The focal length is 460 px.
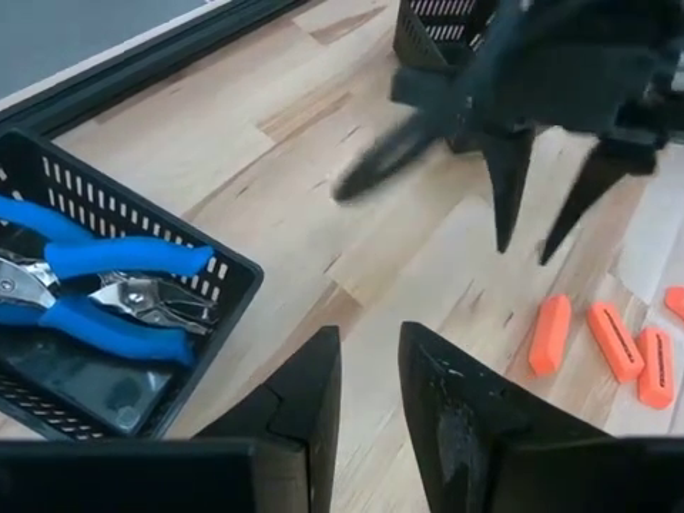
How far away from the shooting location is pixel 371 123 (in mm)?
387

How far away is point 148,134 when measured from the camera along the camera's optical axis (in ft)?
1.048

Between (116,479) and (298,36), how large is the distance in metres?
0.433

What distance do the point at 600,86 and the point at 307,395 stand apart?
0.541 feet

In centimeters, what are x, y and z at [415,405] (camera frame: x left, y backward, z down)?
(-1.4, -8.9, 2.9)

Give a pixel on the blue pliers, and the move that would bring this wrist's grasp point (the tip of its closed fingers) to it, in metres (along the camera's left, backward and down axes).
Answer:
(59, 278), offset (0.141, -0.103, -0.010)

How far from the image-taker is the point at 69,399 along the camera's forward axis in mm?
231

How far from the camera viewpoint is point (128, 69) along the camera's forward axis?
322 mm

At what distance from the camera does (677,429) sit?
1.098 ft

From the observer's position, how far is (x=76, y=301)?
0.226 meters

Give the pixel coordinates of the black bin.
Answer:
[215,285]

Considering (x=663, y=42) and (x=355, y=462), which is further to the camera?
(x=355, y=462)

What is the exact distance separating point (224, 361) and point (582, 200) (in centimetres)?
21.4

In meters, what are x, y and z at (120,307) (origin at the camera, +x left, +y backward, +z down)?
(0.118, -0.243, 0.027)

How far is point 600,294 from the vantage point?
0.374 m

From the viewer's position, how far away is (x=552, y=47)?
16.9cm

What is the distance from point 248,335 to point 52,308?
0.343 feet

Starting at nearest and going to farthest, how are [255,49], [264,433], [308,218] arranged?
[264,433] < [308,218] < [255,49]

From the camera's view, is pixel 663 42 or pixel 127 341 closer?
pixel 663 42
